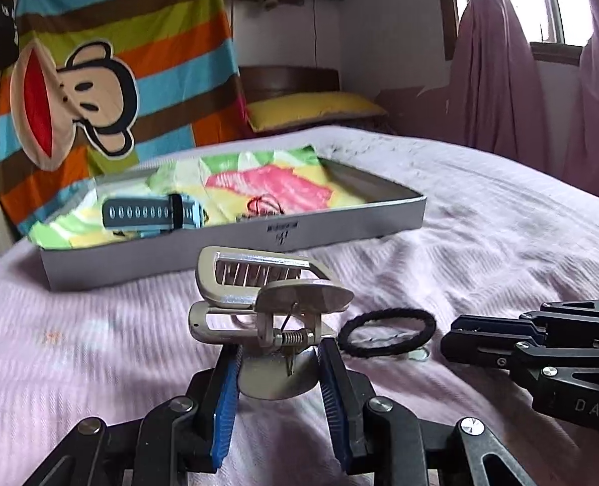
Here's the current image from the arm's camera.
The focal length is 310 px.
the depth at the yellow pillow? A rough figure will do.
129 centimeters
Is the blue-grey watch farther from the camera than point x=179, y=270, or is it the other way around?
Point x=179, y=270
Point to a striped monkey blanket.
x=104, y=69
